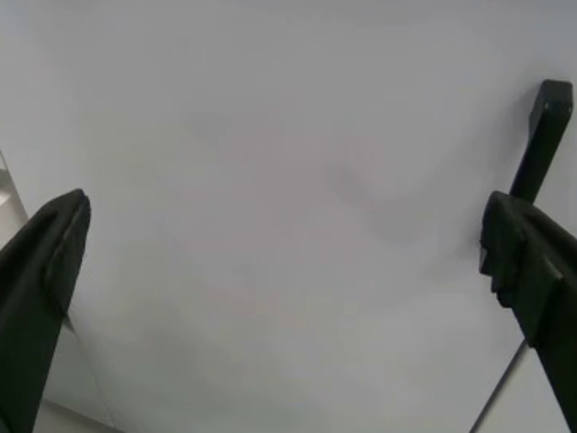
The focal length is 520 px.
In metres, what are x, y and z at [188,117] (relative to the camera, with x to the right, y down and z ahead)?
(-0.059, -0.058, 0.299)

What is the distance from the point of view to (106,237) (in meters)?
0.400

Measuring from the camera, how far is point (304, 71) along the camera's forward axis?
257mm

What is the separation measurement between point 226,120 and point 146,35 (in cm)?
6.3

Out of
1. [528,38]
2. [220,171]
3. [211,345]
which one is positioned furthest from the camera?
[211,345]

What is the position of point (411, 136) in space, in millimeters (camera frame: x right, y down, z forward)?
(60, -39, 258)

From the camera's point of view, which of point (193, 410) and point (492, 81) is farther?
point (193, 410)

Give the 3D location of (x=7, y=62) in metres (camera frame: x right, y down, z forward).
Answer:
(-0.185, -0.102, 0.325)

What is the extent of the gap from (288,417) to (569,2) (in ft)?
1.269

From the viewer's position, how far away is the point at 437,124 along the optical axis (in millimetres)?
250

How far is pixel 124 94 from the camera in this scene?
0.308 m

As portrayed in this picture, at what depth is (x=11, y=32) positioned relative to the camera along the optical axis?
307 mm

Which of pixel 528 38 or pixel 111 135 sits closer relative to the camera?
pixel 528 38

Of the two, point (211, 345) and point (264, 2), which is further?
point (211, 345)

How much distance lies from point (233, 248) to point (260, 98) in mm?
118

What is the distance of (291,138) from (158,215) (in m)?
0.129

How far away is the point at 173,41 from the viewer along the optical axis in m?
0.272

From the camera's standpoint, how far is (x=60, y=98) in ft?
1.071

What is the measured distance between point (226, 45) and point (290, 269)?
15.2cm

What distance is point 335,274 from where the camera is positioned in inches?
13.10

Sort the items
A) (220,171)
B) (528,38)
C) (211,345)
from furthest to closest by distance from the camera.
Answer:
1. (211,345)
2. (220,171)
3. (528,38)

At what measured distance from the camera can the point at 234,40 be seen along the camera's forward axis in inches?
10.19

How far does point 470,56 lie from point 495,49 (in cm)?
1.0
